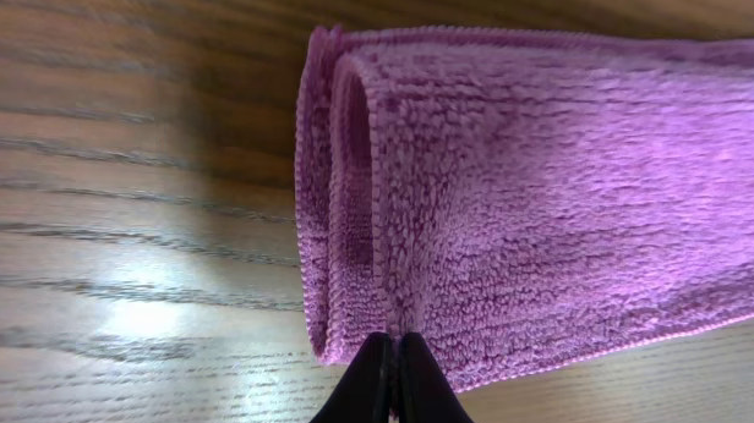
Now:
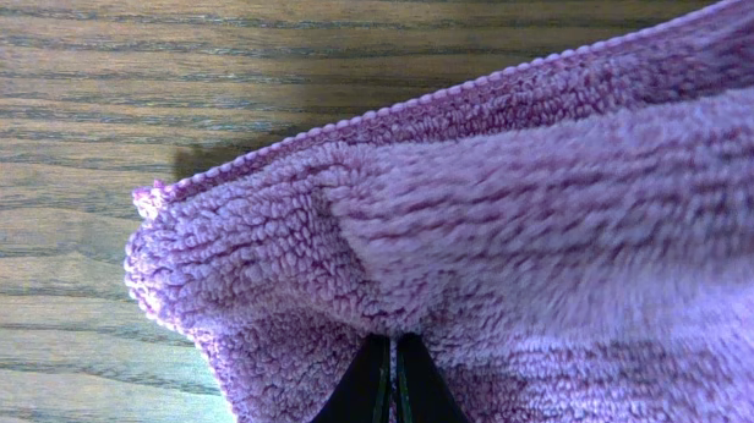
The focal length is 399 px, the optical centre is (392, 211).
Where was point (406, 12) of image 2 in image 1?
out of view
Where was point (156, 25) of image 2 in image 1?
out of view
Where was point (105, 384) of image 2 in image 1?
[171, 255]
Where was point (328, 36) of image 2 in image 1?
out of view
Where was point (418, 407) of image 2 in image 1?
on the gripper
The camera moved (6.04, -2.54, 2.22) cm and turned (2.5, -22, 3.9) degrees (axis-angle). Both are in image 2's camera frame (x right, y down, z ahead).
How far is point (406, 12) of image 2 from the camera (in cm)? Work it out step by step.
In image 1: out of view, so can't triangulate
Estimated depth ≈ 8.2 cm
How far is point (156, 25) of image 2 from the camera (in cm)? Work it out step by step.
In image 1: out of view, so can't triangulate
Estimated depth ≈ 8.5 cm
